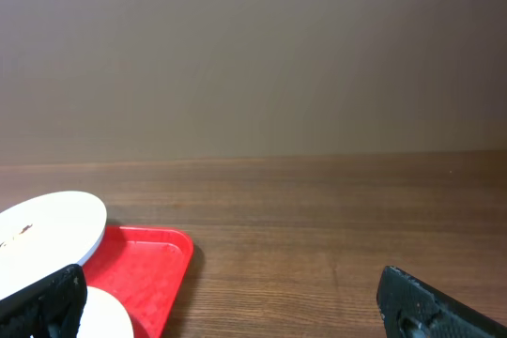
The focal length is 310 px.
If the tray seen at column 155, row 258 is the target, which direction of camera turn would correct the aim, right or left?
left
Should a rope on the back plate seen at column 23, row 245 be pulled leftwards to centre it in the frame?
no
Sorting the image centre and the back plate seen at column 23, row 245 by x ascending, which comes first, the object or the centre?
the object
